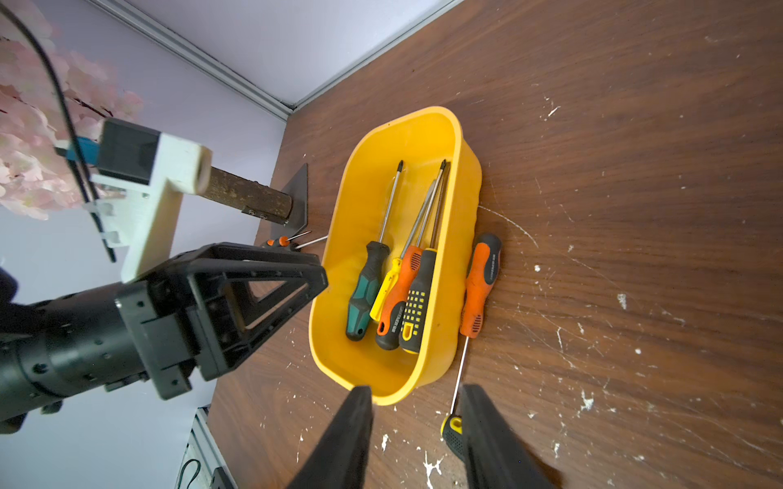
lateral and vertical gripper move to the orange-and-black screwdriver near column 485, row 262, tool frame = 7 cm right, 3 cm down
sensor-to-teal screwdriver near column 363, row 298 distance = 31 cm
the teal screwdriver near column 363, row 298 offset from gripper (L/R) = 5 cm left
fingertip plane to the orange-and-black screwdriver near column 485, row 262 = 14 cm
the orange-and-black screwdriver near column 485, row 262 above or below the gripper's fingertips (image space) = above
